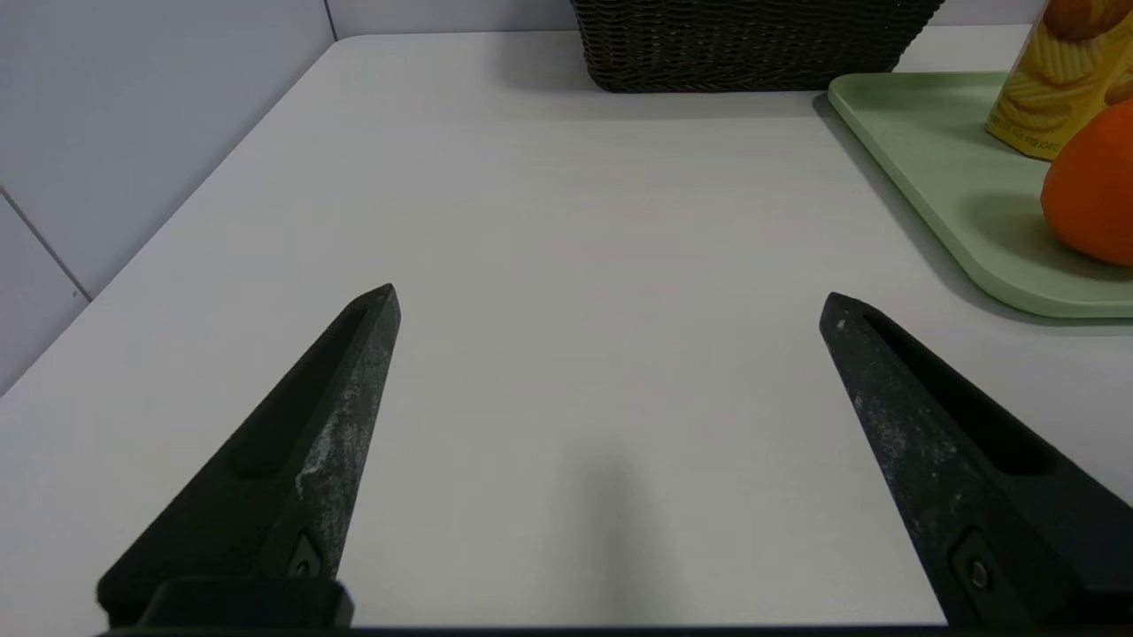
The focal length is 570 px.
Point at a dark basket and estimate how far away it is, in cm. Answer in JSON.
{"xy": [666, 45], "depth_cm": 40.8}
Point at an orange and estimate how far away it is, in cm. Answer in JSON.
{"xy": [1087, 188], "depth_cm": 25.5}
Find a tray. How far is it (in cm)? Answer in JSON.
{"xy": [914, 113], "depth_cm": 40.0}
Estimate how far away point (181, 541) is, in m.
0.065
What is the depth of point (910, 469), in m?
0.093
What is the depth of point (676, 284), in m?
0.272
